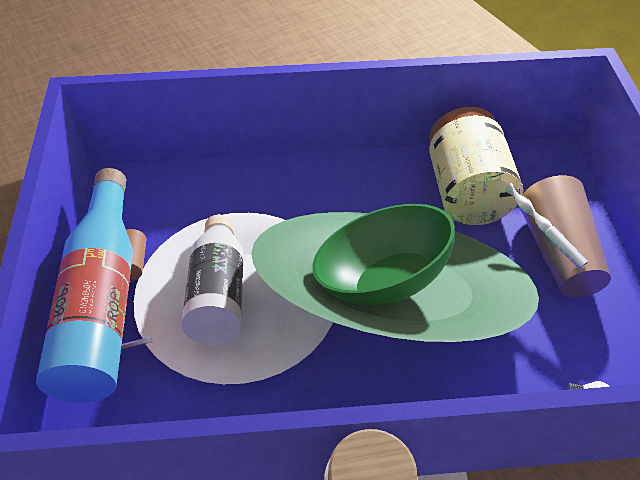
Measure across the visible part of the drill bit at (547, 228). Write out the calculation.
Physical span ~ 10.4 cm
Edges: (507, 186), (584, 266)
Span in the image = sqrt((584 - 507)**2 + (266 - 186)**2) = 111 px
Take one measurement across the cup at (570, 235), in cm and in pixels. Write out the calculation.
Physical span ~ 12.2 cm
Edges: (543, 179), (597, 291)
Span in the image = sqrt((597 - 543)**2 + (291 - 179)**2) = 124 px
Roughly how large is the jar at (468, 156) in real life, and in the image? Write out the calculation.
Physical span ~ 12.6 cm
Edges: (452, 111), (492, 221)
Span in the image = sqrt((492 - 452)**2 + (221 - 111)**2) = 117 px
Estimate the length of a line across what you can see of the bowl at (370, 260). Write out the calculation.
Physical span ~ 12.1 cm
Edges: (316, 279), (454, 233)
Span in the image = sqrt((454 - 316)**2 + (279 - 233)**2) = 145 px
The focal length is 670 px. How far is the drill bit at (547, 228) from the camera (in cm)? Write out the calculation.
Distance = focal length * physical span / span in the image = 670 * 10.4 / 111 = 62.8 cm
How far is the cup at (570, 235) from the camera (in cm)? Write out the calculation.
Distance = focal length * physical span / span in the image = 670 * 12.2 / 124 = 65.9 cm
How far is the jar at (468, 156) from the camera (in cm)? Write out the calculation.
Distance = focal length * physical span / span in the image = 670 * 12.6 / 117 = 72.2 cm
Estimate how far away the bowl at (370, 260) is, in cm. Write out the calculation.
Distance = focal length * physical span / span in the image = 670 * 12.1 / 145 = 55.9 cm
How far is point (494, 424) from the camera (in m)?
0.485
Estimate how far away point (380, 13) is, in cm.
97.5
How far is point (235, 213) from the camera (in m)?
0.707
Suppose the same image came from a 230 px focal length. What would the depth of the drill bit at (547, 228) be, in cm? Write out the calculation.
Distance = focal length * physical span / span in the image = 230 * 10.4 / 111 = 21.5 cm
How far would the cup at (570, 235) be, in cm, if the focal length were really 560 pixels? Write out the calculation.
Distance = focal length * physical span / span in the image = 560 * 12.2 / 124 = 55.1 cm
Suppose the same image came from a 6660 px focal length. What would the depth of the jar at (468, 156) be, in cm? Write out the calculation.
Distance = focal length * physical span / span in the image = 6660 * 12.6 / 117 = 717.2 cm
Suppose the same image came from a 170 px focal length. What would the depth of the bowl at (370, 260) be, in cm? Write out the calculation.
Distance = focal length * physical span / span in the image = 170 * 12.1 / 145 = 14.2 cm
